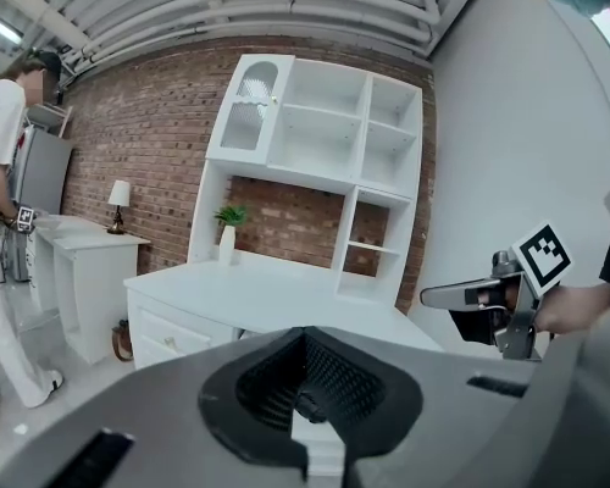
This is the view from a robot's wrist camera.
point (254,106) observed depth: 74cm.
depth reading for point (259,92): 74cm.
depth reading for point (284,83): 72cm.
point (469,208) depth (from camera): 80cm.
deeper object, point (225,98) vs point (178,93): Point (178,93).
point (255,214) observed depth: 110cm.
